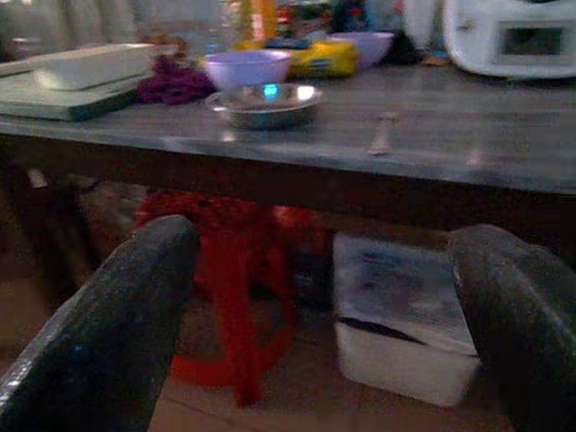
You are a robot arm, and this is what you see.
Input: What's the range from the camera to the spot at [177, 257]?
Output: 8.5 cm
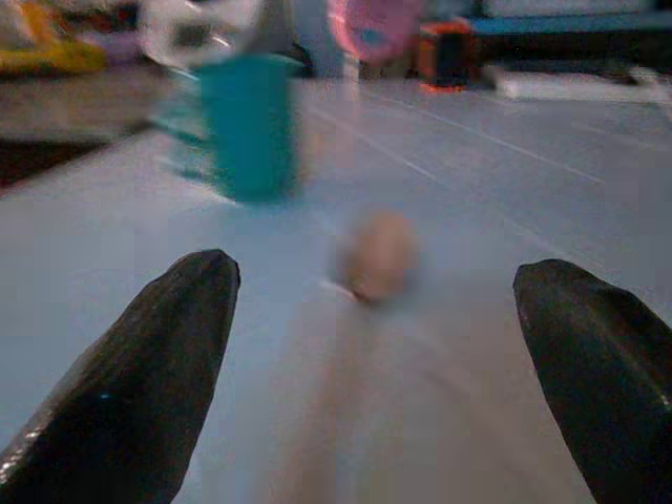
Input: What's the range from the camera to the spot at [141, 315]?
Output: 7.0 cm
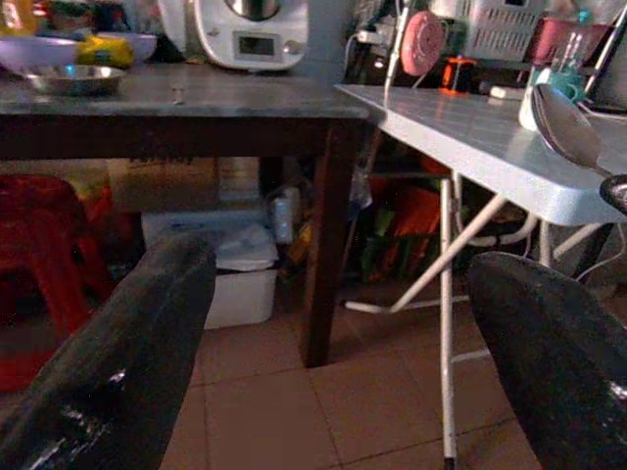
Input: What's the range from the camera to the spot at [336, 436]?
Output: 94.0 cm
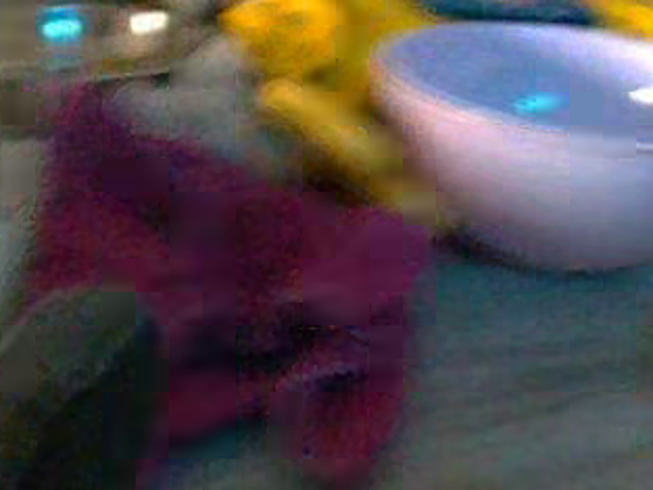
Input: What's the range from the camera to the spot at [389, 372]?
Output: 21.9 cm
